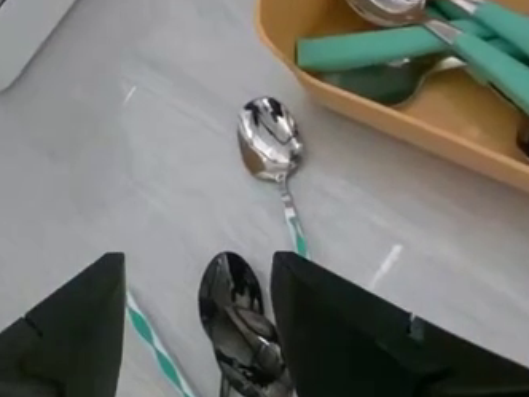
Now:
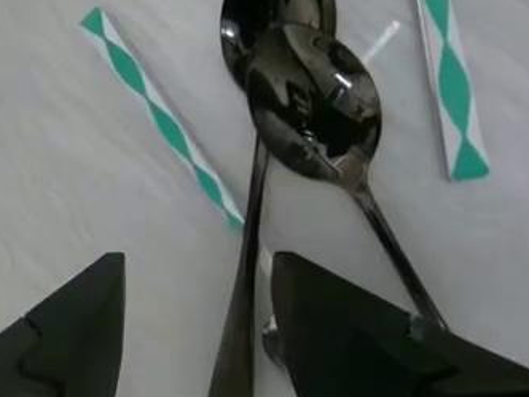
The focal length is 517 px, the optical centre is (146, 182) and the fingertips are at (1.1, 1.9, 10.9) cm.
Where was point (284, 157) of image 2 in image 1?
[237, 387]
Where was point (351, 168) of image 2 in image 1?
[278, 396]
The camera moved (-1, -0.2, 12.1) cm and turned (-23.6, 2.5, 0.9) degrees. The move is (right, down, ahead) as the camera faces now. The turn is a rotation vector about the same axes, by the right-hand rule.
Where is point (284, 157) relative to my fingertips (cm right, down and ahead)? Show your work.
Match in image 1: (237, 387)
Lens distortion: small
Without the rotation = (237, 387) rotated by (23.6, -2.5, -0.9) degrees = (209, 162)
Shift in x = 209 - 284 = -75 px
Pixels from centre = 209 - 146 = 63 px
Depth = (focal length * move right - pixels from centre * move ahead) / shift = (517 * (-1) - 63 * 12.1) / (-75) = (-517 - 762.3) / (-75) = -1279.3 / (-75) = 17.1 cm
Right of the camera = (x - centre x) * depth / focal length = (284 - 146) * 17.1 / 517 = 4.6 cm
Down from the camera = (y - centre y) * depth / focal length = (157 - 182) * 17.1 / 517 = -0.8 cm
From the fingertips = (right, down, depth) - fingertips = (4.6, -0.8, 17.1) - (1.1, 1.9, 10.9) = (3.5, -2.7, 6.2) cm
If I closed now, would that point be between the fingertips? no
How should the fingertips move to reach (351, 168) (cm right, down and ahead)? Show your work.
Match in image 1: (278, 396)
Lens distortion: small
Without the rotation = (278, 396) rotated by (23.6, -2.5, -0.9) degrees = (246, 169)
Shift in x = 246 - 351 = -105 px
Pixels from centre = 246 - 146 = 100 px
Depth = (focal length * move right - pixels from centre * move ahead) / shift = (517 * (-1) - 100 * 12.1) / (-105) = (-517 - 1210) / (-105) = -1727 / (-105) = 16.4 cm
Right of the camera = (x - centre x) * depth / focal length = (351 - 146) * 16.4 / 517 = 6.5 cm
Down from the camera = (y - centre y) * depth / focal length = (168 - 182) * 16.4 / 517 = -0.4 cm
From the fingertips = (right, down, depth) - fingertips = (6.5, -0.4, 16.4) - (1.1, 1.9, 10.9) = (5.4, -2.3, 5.5) cm
If I closed now, would that point be between the fingertips? no
